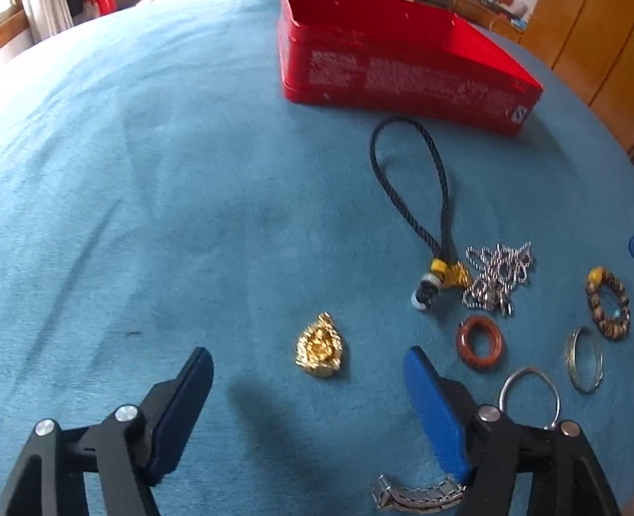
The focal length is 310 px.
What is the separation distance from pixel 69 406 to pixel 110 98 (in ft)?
0.865

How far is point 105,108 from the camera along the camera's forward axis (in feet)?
0.682

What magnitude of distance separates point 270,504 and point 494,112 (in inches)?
13.25

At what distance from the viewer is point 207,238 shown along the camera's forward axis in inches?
6.10

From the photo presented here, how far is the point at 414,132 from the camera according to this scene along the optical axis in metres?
0.227

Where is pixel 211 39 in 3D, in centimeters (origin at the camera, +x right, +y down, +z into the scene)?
(-12.4, -26.6, 29.1)

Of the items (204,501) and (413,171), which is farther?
(413,171)

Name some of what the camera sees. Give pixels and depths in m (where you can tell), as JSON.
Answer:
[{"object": "worktop", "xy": [104, 206], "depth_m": 0.156}, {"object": "red box", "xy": [398, 69], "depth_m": 0.204}, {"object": "gold pendant", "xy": [319, 347], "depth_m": 0.133}, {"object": "black cord", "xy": [413, 185]}, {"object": "silver chain", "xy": [499, 275]}, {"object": "red ring", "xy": [481, 344]}]

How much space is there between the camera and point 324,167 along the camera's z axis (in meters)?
0.191

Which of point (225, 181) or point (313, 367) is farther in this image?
point (225, 181)

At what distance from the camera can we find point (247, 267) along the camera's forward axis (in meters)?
0.150

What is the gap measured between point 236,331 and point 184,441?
6.4cm

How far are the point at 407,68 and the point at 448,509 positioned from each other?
28.5 cm

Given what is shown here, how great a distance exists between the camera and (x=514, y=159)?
0.240 meters

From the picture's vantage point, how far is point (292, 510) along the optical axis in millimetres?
98

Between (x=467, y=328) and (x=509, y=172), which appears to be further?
(x=509, y=172)

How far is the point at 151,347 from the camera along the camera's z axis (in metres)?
0.124

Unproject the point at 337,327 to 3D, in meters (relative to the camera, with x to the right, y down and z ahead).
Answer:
(0.010, 0.032, 0.142)
